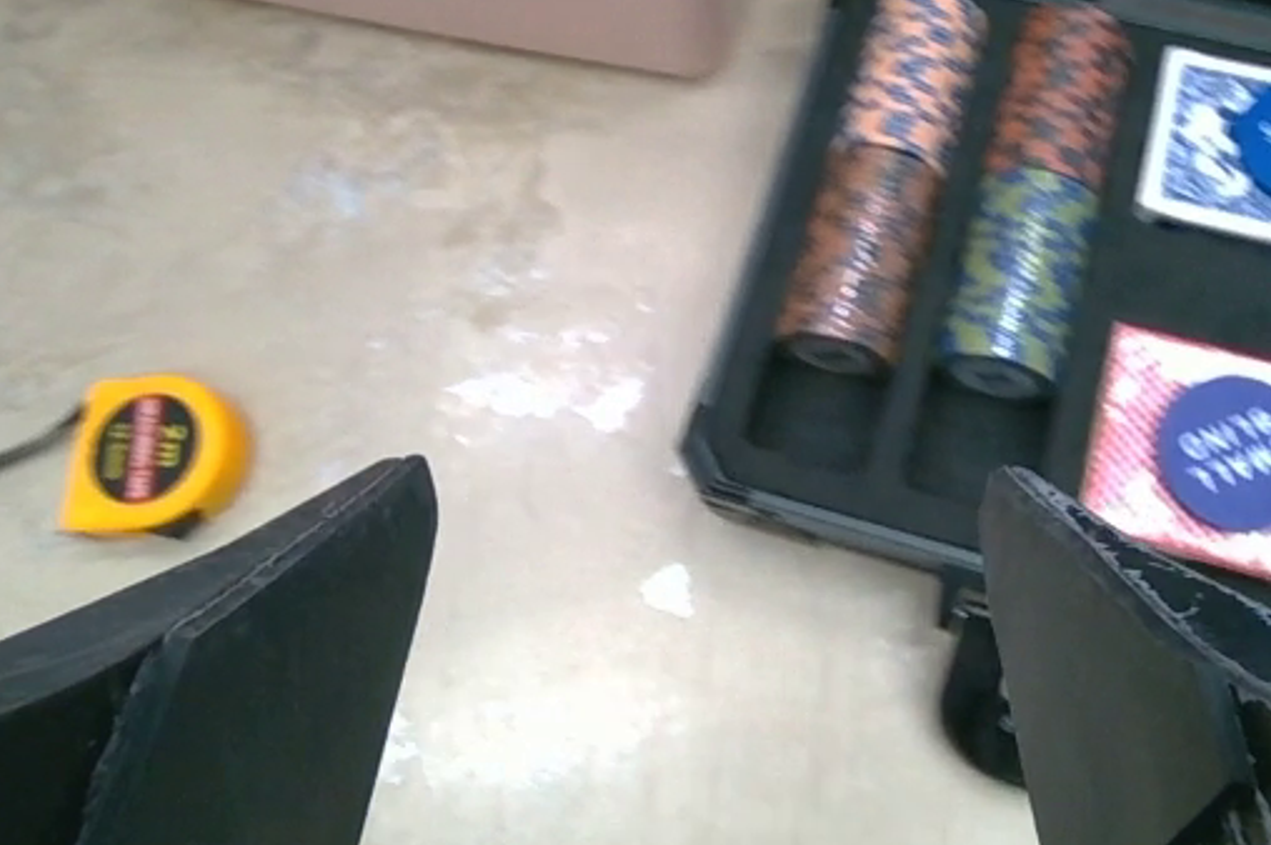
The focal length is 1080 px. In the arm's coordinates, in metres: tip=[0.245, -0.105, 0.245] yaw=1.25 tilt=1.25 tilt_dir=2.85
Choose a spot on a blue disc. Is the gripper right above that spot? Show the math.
Blue disc: pixel (1234, 428)
Spot straight below the gripper: (780, 657)
Offset right in the picture: about 0.138 m
Offset up in the picture: about 0.058 m
Picture right, in the arm's axes = (cos(yaw), sin(yaw)) = (cos(1.25), sin(1.25)) = (0.315, 0.949)
Picture up, in the arm's axes = (-sin(yaw), cos(yaw)) = (-0.949, 0.315)
Move = offset right * picture right + offset up * picture up = 0.138 * (0.315, 0.949) + 0.058 * (-0.949, 0.315) = (-0.012, 0.149) m
New position = tip + move = (0.245, -0.105) + (-0.012, 0.149) = (0.233, 0.044) m
Distance to move = sqrt((-0.012)^2 + 0.149^2) = 0.149 m
Lined up (within 0.02 m)? 0.149 >= 0.02, so no
